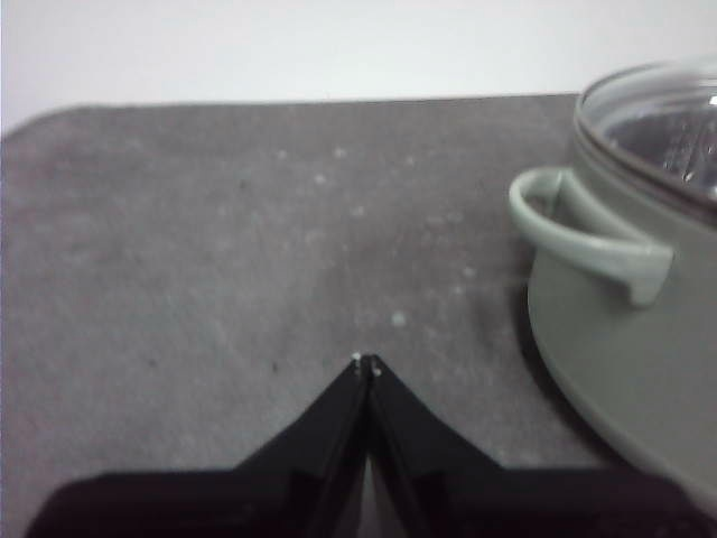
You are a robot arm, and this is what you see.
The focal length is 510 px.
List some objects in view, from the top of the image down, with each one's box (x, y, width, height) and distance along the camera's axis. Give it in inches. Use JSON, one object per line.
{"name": "glass lid", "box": [576, 57, 141, 151], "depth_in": 11.4}
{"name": "green pot", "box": [509, 59, 208, 455], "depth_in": 7.4}

